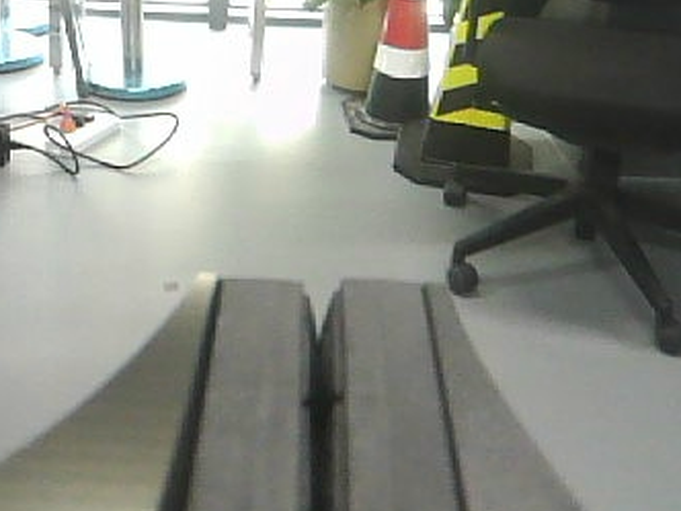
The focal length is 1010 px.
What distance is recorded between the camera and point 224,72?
2906 millimetres

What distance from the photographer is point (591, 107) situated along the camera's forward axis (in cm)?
160.1

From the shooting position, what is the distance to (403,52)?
2.477 meters

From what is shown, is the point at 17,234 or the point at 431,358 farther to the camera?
the point at 17,234

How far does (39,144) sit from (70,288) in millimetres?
644

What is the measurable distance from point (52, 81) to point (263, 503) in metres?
2.801

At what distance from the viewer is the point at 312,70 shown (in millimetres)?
2961

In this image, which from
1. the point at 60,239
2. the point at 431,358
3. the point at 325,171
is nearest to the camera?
the point at 431,358

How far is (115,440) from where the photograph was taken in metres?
0.086

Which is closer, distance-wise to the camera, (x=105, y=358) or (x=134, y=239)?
(x=105, y=358)

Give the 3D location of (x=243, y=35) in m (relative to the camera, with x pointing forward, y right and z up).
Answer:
(3.246, -0.318, 0.717)

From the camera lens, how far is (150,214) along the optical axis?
6.855ft

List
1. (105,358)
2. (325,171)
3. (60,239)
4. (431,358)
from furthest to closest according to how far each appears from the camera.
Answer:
1. (325,171)
2. (60,239)
3. (105,358)
4. (431,358)

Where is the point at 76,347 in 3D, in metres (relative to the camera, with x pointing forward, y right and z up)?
(1.666, -0.429, -0.149)

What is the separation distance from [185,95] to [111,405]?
106.55 inches

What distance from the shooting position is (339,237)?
2062 mm

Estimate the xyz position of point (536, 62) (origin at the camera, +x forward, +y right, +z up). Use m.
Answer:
(1.707, 0.333, 0.327)

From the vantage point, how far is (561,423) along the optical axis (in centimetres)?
160.7

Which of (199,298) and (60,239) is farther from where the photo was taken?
(60,239)

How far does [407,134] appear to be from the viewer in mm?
2471

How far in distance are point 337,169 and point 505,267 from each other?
511 millimetres

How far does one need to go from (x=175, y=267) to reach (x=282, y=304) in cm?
182.1

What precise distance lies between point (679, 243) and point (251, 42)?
130.1cm
